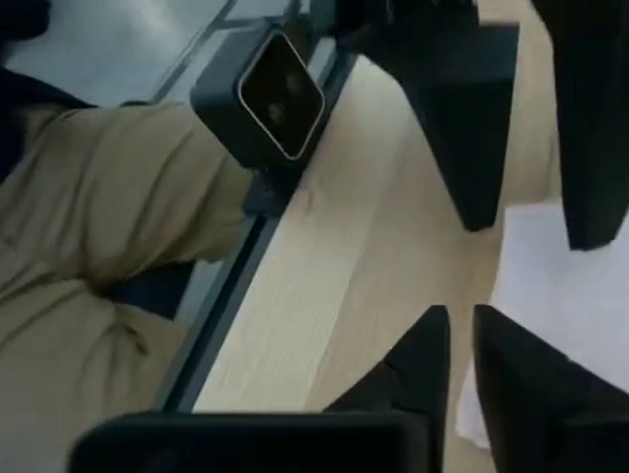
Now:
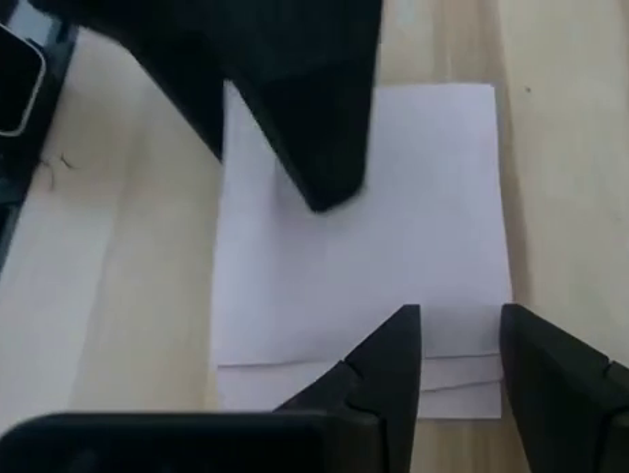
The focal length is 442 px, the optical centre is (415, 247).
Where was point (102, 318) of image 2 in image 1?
[341, 335]
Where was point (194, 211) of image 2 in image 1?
[438, 260]
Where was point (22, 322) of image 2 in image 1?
[267, 319]
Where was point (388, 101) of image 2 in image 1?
out of view
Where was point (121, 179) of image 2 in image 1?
[372, 215]
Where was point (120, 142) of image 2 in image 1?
[373, 183]
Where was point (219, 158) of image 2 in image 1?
[472, 219]
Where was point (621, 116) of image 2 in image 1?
out of view
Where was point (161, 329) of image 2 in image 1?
hidden
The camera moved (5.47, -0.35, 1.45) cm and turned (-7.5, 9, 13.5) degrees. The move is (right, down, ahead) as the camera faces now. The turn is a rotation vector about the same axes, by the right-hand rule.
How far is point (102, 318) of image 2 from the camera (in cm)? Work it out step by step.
In image 1: (341, 335)
Lens distortion: small
Without the rotation = (341, 335) rotated by (7.5, -9, -13.5) degrees = (286, 302)
Disparity in x = 286 − 102 = 184 px
Pixels from centre = 286 − 415 = -129 px
Depth = (focal length × move right − pixels from centre × move ahead) ÷ disparity = (442 × 5.47 − (-129) × 1.45) ÷ 184 = (2417.74 − (-187.05)) ÷ 184 = 2604.79 ÷ 184 = 14.2 cm
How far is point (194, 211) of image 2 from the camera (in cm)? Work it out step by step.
In image 1: (438, 260)
Lens distortion: small
Without the rotation = (438, 260) rotated by (7.5, -9, -13.5) degrees = (364, 205)
Disparity in x = 364 − 194 = 170 px
Pixels from centre = 364 − 415 = -51 px
Depth = (focal length × move right − pixels from centre × move ahead) ÷ disparity = (442 × 5.47 − (-51) × 1.45) ÷ 170 = (2417.74 − (-73.95)) ÷ 170 = 2491.69 ÷ 170 = 14.7 cm
